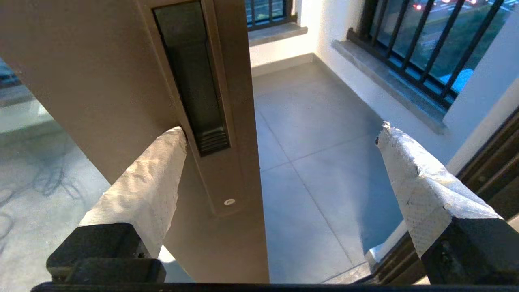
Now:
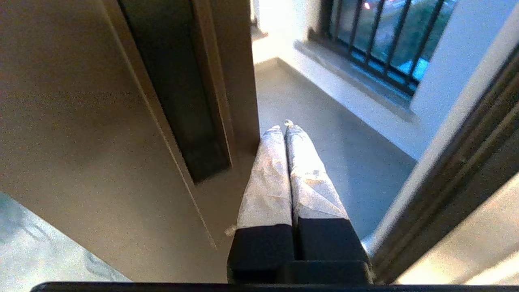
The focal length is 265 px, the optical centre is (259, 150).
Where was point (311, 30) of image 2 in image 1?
[351, 30]
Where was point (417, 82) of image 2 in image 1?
[455, 94]
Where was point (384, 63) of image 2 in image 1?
[423, 71]
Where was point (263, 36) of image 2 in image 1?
[302, 32]
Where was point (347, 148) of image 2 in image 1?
[371, 153]
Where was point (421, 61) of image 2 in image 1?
[463, 71]
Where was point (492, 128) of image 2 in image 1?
[515, 150]
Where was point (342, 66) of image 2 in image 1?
[377, 70]
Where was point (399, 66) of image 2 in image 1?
[438, 76]
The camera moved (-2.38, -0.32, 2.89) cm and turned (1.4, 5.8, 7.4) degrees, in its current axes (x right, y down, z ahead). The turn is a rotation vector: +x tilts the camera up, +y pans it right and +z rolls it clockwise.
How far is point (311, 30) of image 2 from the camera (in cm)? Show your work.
Same point in image 1: (351, 30)
Lens distortion: small
Without the rotation = (351, 30) rotated by (-1.4, -5.8, -7.4) degrees = (306, 32)
Disparity in x = 306 - 311 = -5 px, too small to triangulate
Depth ≈ 168.5 cm
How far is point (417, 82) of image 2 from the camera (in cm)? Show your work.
Same point in image 1: (455, 94)
Lens distortion: small
Without the rotation = (455, 94) rotated by (-1.4, -5.8, -7.4) degrees = (408, 83)
Disparity in x = 408 - 417 = -9 px, too small to triangulate
Depth ≈ 129.7 cm
